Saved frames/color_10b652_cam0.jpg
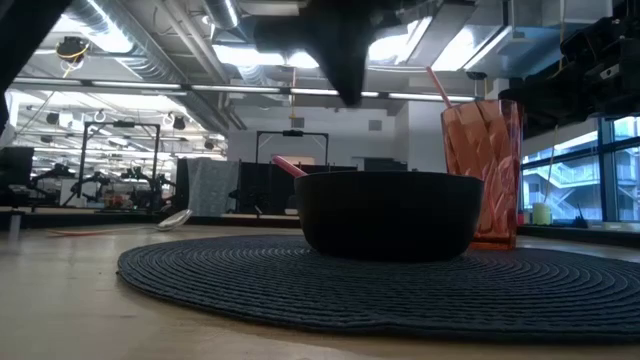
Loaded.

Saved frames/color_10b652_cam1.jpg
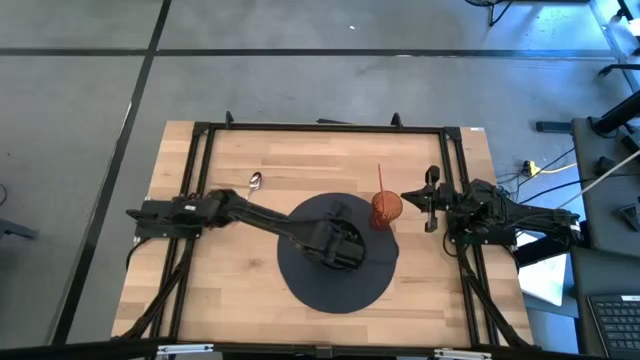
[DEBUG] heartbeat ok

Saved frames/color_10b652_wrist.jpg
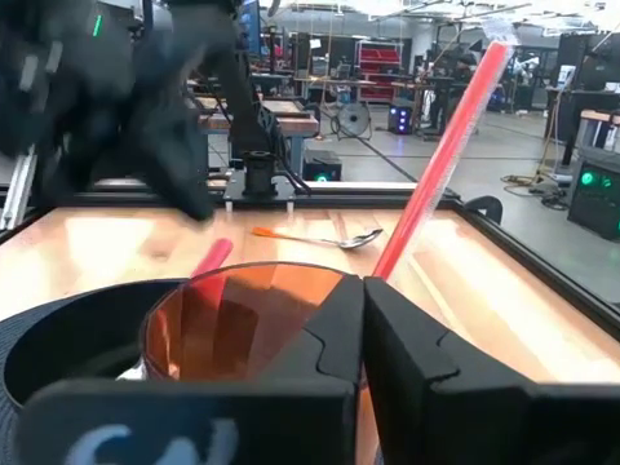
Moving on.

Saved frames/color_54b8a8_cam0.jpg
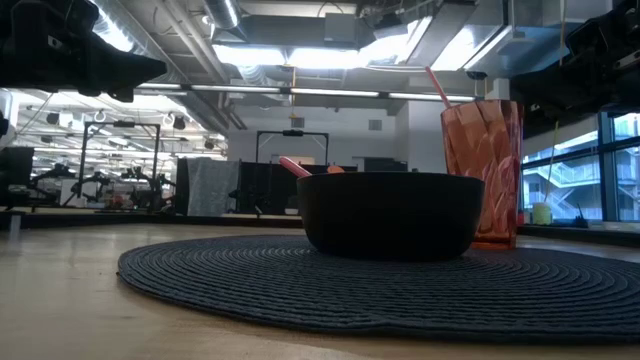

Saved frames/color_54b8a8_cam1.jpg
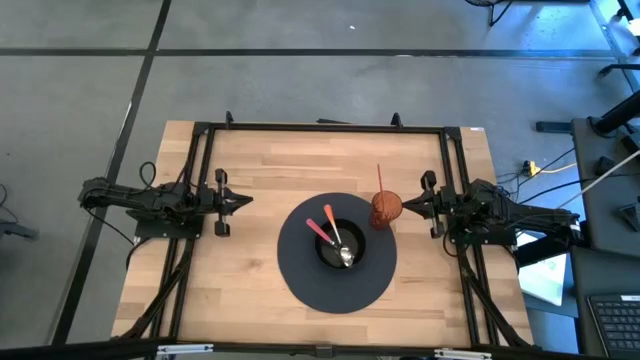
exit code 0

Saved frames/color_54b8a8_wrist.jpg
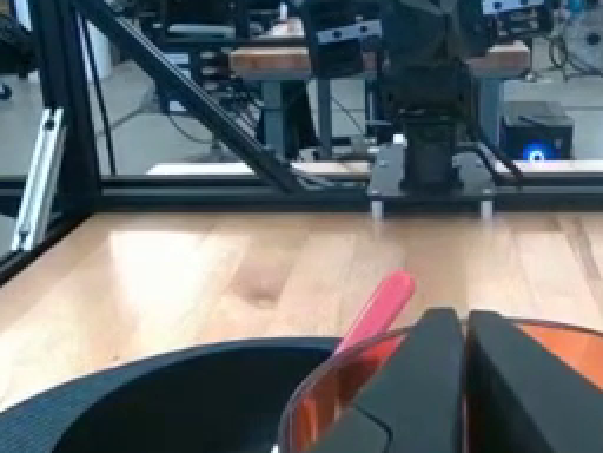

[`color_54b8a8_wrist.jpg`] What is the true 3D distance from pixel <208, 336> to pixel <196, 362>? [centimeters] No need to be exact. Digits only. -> 19
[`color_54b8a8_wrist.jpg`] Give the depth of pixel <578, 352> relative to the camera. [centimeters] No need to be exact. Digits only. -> 18
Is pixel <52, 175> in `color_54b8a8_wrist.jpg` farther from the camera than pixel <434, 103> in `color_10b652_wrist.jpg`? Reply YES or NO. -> NO
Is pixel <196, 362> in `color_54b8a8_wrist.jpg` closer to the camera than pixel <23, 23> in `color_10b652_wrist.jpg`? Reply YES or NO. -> NO
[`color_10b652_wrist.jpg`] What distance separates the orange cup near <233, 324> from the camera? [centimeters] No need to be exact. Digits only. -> 19
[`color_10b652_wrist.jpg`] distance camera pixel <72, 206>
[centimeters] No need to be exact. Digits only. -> 82
